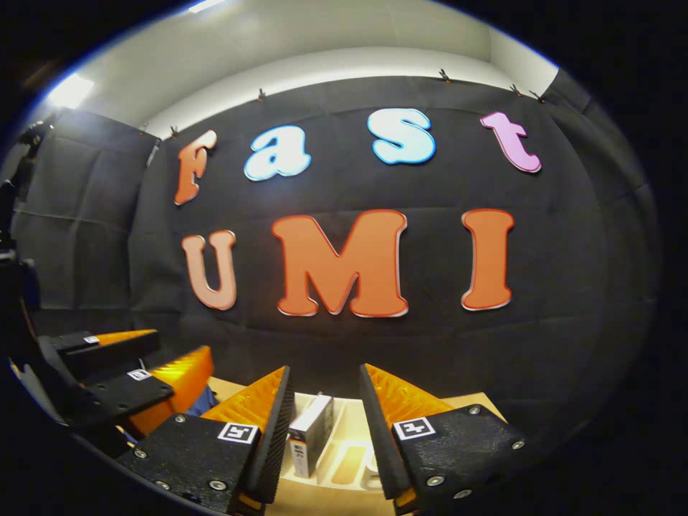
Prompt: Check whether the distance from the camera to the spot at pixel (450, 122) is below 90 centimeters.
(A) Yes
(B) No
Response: (A) Yes

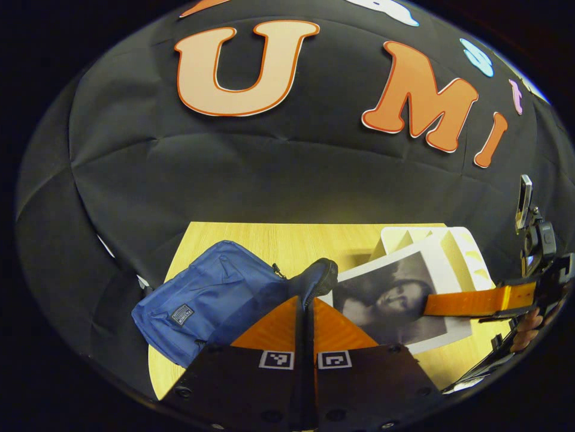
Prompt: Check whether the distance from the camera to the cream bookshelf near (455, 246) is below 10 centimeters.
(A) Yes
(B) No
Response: (B) No

